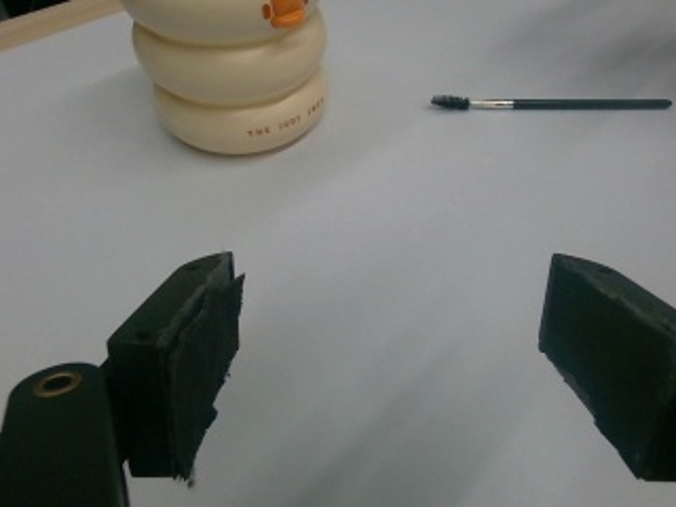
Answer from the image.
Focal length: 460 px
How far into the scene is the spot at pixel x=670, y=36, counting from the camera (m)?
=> 0.378 metres
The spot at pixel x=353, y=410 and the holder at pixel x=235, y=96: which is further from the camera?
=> The holder at pixel x=235, y=96
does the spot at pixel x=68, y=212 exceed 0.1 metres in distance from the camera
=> Yes
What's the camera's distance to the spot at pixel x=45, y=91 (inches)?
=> 12.0 inches
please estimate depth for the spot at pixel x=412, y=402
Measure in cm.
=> 18.5 centimetres
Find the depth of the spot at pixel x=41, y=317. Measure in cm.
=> 20.5 centimetres
